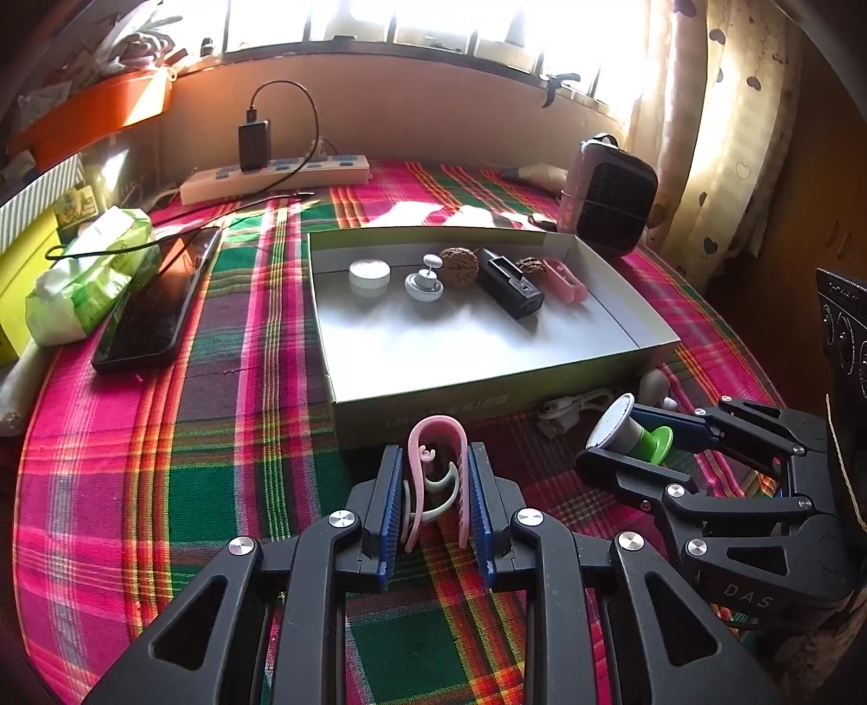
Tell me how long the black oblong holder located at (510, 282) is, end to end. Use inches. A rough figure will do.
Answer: Approx. 2 in
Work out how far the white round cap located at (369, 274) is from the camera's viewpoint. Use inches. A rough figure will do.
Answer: Approx. 8 in
